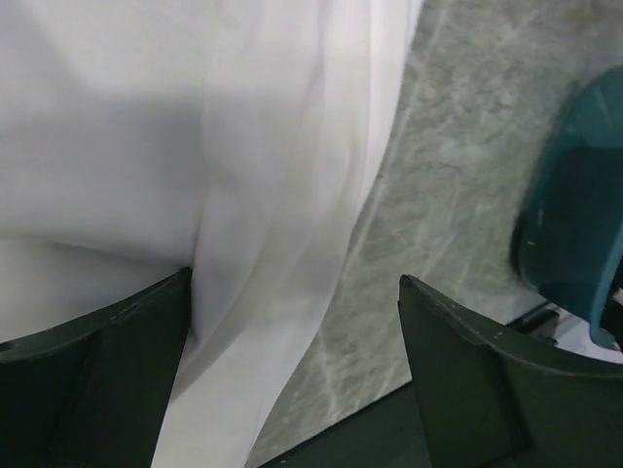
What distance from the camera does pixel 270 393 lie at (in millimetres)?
191

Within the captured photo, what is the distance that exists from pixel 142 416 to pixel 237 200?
84 mm

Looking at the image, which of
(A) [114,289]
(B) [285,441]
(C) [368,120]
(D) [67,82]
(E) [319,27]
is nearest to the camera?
(D) [67,82]

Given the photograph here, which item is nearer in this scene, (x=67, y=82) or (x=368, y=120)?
(x=67, y=82)

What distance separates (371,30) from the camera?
6.78 inches

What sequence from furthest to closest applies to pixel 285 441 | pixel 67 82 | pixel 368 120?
pixel 285 441 > pixel 368 120 > pixel 67 82

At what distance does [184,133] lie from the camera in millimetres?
136

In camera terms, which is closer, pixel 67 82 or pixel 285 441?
pixel 67 82

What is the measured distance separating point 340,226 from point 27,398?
150mm

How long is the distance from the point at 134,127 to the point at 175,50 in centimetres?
2.9

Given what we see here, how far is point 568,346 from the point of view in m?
0.501

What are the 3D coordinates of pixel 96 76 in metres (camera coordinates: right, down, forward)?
(-0.065, -0.049, 0.116)

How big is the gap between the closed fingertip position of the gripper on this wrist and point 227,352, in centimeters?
5.0

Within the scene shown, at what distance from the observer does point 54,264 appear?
0.122 metres

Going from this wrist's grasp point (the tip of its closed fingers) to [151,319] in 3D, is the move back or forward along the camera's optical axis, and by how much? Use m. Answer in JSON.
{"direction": "back", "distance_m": 0.038}

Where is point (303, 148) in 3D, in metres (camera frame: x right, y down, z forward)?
(-0.003, -0.039, 0.171)

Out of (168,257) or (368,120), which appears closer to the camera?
(168,257)

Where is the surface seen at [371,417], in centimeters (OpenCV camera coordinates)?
(4.4, 12.9, 27.0)

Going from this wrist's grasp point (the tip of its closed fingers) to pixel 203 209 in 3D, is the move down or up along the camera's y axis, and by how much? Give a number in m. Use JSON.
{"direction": "up", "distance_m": 0.028}

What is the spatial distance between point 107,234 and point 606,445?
5.38 inches

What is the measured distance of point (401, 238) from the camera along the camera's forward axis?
233mm

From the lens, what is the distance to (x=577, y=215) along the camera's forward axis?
0.284 meters

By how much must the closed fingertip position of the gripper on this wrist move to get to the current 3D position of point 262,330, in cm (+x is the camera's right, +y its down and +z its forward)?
(-1.7, 2.6, 3.0)

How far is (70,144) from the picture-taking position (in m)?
0.116

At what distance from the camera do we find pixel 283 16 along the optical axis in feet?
0.473

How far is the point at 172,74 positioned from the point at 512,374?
5.10 inches

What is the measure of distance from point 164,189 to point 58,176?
3.2 centimetres
